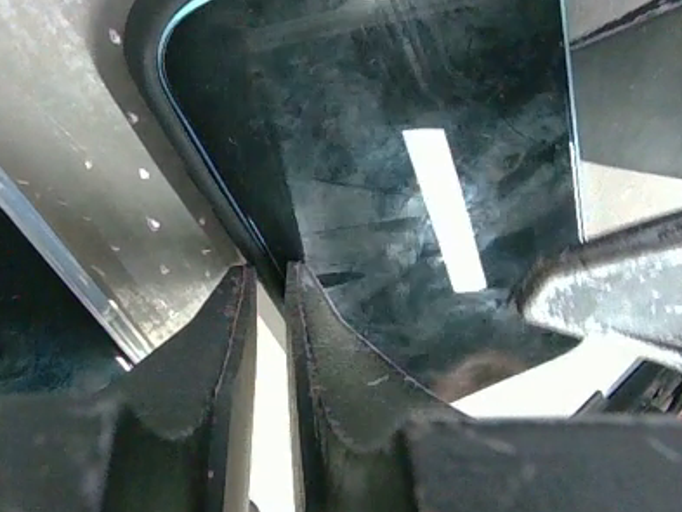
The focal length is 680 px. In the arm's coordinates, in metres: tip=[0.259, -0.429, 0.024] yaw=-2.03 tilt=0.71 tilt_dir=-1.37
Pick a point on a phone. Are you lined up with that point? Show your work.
Phone: pixel (367, 94)
Where the gripper would land if lowered straight down: (250, 266)
Offset right in the image ≈ 0.012 m
Offset up in the image ≈ 0.045 m
Image right, in the arm's axes = (cos(yaw), sin(yaw)) = (cos(-2.03), sin(-2.03)) = (-0.443, -0.896)
Image up, in the arm's axes = (-sin(yaw), cos(yaw)) = (0.896, -0.443)
Move = offset right * image right + offset up * image up = 0.012 * (-0.443, -0.896) + 0.045 * (0.896, -0.443) = (0.035, -0.031) m
Goal = tip + move = (0.259, -0.429) + (0.035, -0.031) = (0.294, -0.460) m
Distance to move = sqrt(0.035^2 + (-0.031)^2) = 0.047 m
Lined up (within 0.02 m)? 0.047 >= 0.02, so no
